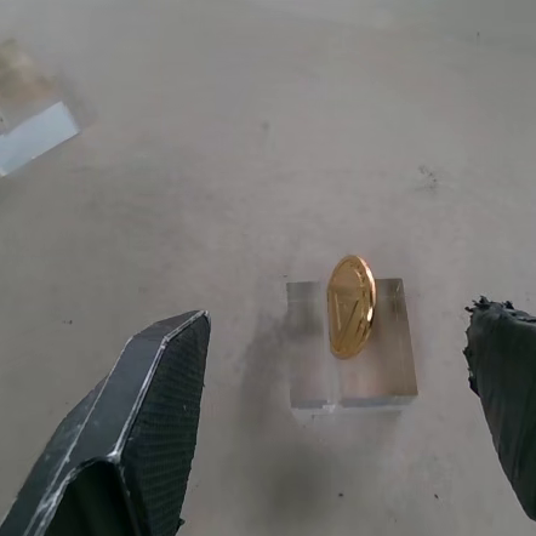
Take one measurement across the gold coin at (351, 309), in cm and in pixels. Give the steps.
Physical size ~ 2.7 cm
Edges: (351, 256), (351, 355)
Size in the image = 355 - 256 = 99 px
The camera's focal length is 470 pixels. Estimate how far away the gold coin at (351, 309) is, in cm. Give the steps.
Distance from the camera = focal length * physical size / size in the image = 470 * 2.7 / 99 = 12.8 cm
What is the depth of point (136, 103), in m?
0.18
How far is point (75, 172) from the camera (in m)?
0.16
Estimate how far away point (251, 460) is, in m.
0.12
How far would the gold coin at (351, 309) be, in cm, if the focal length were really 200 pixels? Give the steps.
Distance from the camera = focal length * physical size / size in the image = 200 * 2.7 / 99 = 5.5 cm
